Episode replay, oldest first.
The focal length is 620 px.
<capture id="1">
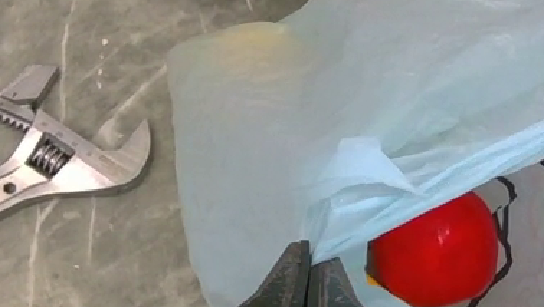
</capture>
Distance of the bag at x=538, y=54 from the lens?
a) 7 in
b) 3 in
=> a
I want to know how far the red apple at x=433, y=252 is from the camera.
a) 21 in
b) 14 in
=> b
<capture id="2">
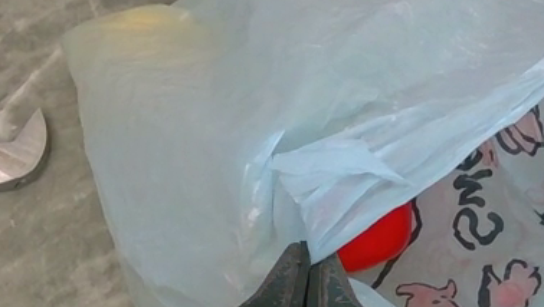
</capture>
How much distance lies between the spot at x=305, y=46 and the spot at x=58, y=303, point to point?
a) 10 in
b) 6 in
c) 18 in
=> a
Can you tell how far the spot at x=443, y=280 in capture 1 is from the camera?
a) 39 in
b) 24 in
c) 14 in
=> c
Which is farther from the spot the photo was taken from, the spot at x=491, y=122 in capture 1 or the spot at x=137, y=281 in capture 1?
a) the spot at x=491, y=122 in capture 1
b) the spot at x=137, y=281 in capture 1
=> b
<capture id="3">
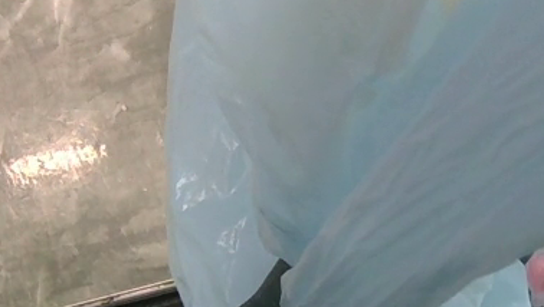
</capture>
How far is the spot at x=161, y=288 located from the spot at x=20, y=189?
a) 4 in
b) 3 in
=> b
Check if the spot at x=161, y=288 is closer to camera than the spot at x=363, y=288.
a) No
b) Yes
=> a
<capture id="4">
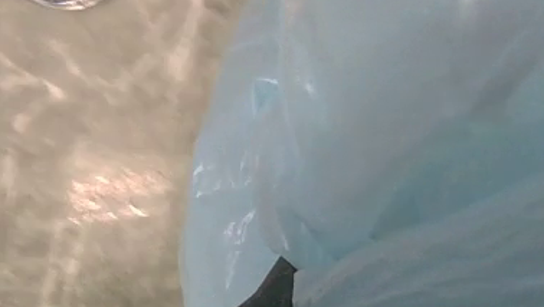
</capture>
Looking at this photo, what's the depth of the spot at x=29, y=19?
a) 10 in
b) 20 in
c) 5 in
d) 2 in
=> a
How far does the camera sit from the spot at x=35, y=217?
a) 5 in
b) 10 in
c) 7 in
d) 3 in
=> b
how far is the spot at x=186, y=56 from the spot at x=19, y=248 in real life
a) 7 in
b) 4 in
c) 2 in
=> b
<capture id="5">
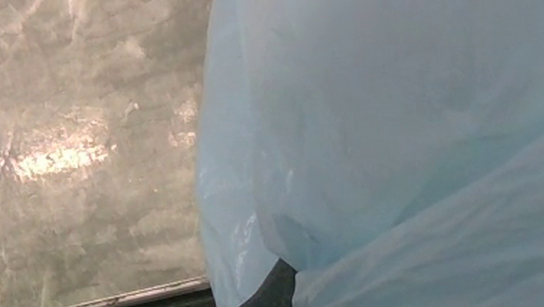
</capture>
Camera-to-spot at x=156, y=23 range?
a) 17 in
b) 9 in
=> b
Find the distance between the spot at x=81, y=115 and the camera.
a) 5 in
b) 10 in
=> b
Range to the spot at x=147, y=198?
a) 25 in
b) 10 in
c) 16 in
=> b
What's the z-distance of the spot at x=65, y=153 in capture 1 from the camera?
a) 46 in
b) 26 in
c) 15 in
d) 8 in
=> c
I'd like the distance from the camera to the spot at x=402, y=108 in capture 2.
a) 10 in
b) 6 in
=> b
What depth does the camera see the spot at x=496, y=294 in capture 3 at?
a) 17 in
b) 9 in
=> b
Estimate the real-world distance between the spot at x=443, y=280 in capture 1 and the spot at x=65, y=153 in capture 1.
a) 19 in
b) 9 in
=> b
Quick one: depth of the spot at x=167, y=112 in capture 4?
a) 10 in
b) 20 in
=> a
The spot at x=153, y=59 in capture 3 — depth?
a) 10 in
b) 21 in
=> a
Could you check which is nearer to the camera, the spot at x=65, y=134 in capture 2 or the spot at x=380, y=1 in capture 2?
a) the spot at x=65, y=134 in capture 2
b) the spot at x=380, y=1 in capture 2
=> b
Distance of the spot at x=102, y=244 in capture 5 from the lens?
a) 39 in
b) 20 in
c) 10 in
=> c
